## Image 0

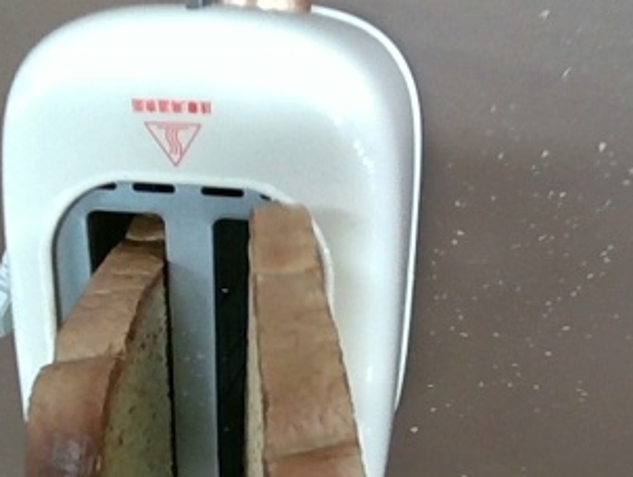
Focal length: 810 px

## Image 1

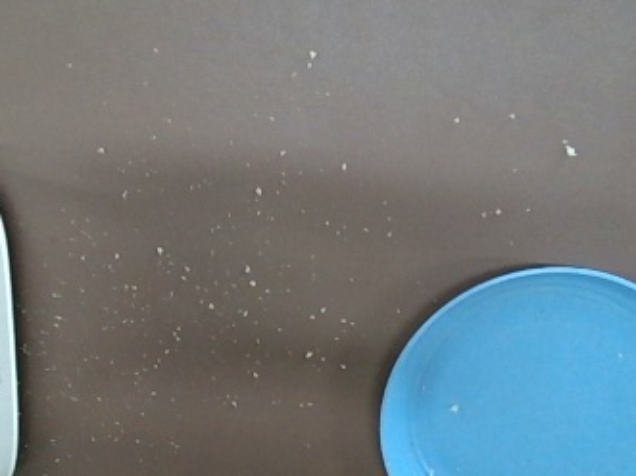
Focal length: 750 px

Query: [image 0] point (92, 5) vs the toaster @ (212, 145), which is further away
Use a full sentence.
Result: Depth comparison of point (92, 5) and the toaster @ (212, 145): the farther is point (92, 5).
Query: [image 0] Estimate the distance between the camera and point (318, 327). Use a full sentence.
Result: The camera is separated from point (318, 327) by 170 mm.
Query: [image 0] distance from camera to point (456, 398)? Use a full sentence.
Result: From the lens, point (456, 398) is about 431 mm away.
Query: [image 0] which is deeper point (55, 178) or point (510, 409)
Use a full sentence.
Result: As for point (55, 178) and point (510, 409), the farther away is point (510, 409).
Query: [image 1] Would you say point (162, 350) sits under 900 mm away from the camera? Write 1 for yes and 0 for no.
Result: 1
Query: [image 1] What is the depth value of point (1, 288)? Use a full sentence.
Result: In camera coordinates, point (1, 288) has a depth of 427 mm.
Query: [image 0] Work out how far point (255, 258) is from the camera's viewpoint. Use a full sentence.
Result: Point (255, 258) sits 197 mm from the camera.
